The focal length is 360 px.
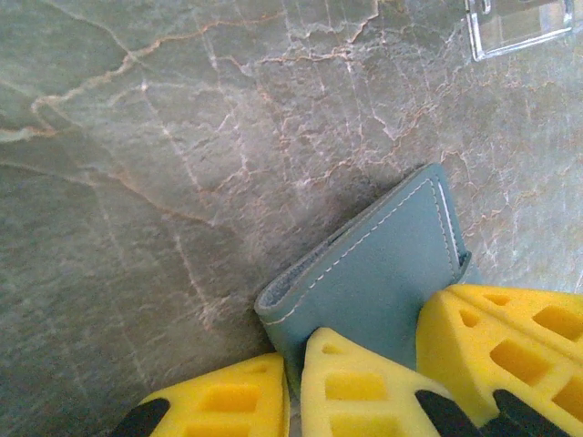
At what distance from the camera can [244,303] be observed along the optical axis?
0.283 feet

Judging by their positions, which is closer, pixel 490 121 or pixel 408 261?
pixel 408 261

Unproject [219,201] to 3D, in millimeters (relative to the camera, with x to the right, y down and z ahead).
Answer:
(-15, -4, 80)

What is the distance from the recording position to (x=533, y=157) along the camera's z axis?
0.625 ft

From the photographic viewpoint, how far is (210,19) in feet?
0.247

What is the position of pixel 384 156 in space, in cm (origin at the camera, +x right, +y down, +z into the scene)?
(3.1, -2.0, 11.4)

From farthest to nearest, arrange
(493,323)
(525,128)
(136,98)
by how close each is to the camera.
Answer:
1. (525,128)
2. (493,323)
3. (136,98)

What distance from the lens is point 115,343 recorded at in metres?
0.069

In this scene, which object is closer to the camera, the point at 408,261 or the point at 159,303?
the point at 159,303

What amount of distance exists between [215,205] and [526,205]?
0.181 m

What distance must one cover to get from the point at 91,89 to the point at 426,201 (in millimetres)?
97

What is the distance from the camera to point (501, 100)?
162mm

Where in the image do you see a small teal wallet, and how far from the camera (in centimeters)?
[383, 273], 10.3 centimeters

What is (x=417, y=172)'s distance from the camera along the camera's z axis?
0.117m

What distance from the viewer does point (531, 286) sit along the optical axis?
0.205 metres

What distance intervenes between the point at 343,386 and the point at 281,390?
0.014 metres

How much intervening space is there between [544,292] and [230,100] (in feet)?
0.325

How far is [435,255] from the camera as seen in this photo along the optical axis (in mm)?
120
